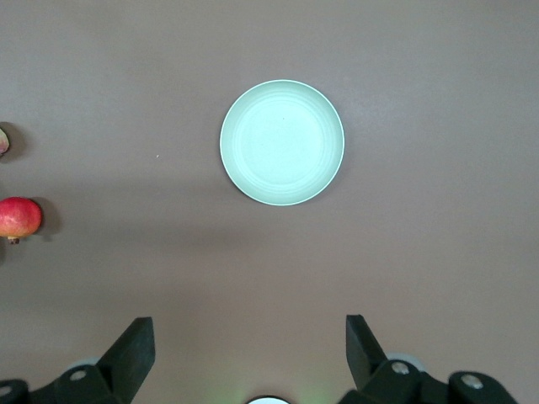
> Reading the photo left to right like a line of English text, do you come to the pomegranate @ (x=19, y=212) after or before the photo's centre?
before
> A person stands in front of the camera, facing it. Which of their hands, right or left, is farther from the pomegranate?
left
